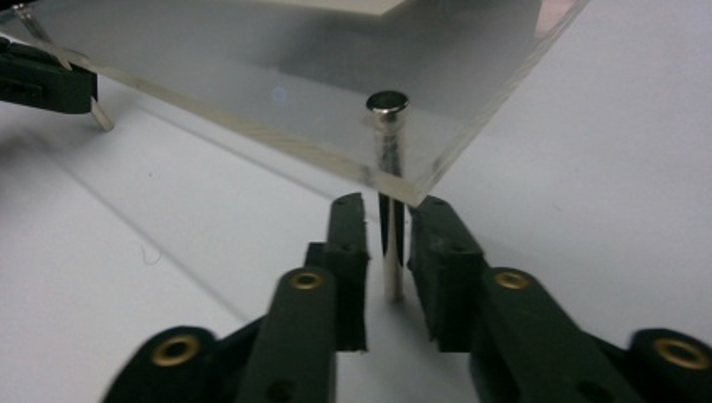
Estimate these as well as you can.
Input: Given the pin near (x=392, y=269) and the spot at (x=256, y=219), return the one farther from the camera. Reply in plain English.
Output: I'd go with the spot at (x=256, y=219).
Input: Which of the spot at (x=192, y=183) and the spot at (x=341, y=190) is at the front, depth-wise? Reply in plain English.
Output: It's the spot at (x=341, y=190).
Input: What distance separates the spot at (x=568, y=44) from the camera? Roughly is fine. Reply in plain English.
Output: Close to 168 millimetres.
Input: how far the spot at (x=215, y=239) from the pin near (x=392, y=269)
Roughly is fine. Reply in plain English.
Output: Estimated: 87 millimetres.
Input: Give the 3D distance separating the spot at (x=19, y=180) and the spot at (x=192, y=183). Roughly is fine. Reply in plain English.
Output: I'd say 125 millimetres.
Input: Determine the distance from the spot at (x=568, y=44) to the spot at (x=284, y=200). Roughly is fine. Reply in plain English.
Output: About 149 millimetres, straight-line.
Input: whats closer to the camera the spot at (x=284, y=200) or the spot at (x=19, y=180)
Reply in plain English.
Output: Going with the spot at (x=284, y=200).
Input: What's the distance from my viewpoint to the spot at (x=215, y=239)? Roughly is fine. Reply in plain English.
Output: Estimated at 149 millimetres.
